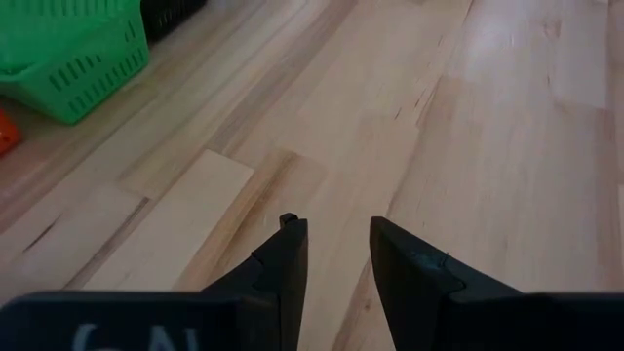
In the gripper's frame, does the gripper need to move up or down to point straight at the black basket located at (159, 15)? up
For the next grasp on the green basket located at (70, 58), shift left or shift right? left
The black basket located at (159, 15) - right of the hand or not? No
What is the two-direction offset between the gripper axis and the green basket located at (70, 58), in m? left 0.181, up 0.060
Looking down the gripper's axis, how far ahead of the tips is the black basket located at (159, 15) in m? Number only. 0.227
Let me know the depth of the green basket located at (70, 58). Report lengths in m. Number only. 0.219
